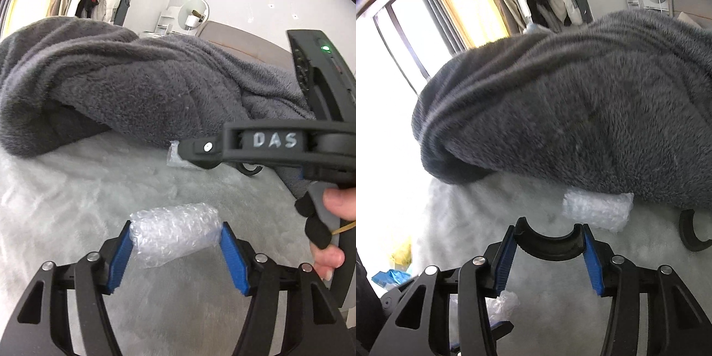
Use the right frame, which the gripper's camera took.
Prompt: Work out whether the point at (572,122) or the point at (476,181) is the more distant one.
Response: The point at (476,181).

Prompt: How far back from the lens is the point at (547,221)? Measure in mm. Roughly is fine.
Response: 186mm.

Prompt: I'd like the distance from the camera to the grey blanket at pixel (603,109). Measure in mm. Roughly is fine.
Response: 126mm.

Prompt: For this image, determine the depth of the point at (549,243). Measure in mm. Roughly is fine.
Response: 108mm.

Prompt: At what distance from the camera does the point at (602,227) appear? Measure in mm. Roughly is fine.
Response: 142mm.

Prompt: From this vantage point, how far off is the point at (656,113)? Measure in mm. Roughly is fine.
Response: 107mm.

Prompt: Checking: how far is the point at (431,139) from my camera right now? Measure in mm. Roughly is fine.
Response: 174mm.

